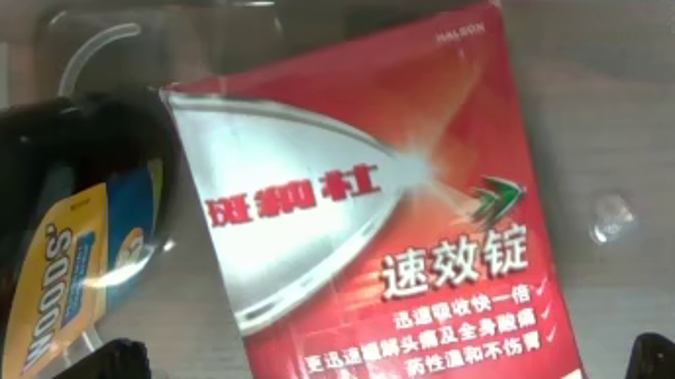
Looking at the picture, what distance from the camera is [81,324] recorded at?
0.137 meters

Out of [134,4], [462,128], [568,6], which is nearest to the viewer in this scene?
[462,128]

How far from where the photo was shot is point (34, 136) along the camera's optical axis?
0.407ft

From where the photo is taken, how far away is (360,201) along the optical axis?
127 mm

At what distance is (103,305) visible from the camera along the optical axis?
5.61 inches

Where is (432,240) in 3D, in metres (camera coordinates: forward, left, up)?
(0.126, -0.019, -0.010)

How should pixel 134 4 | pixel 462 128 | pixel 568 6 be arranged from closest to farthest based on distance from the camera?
pixel 462 128 < pixel 568 6 < pixel 134 4

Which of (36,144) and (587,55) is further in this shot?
(587,55)

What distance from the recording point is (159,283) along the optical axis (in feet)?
0.542

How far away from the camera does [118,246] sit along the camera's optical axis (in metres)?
0.140

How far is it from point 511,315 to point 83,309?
8.7 cm

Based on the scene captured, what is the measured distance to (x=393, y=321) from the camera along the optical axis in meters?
0.130

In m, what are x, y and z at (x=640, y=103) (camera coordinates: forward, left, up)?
(0.143, -0.071, 0.020)

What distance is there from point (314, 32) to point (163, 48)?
0.135ft

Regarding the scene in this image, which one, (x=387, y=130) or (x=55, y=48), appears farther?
(x=55, y=48)

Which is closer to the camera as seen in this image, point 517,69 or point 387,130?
point 387,130

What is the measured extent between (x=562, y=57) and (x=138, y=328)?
0.409 feet

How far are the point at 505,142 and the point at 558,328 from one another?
1.53 inches

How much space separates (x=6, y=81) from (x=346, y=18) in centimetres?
9.3

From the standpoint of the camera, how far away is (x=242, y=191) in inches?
5.07

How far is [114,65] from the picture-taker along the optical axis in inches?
6.64

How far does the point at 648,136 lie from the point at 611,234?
2.5 cm

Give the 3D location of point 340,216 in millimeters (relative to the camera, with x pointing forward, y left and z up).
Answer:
(128, -1, -5)
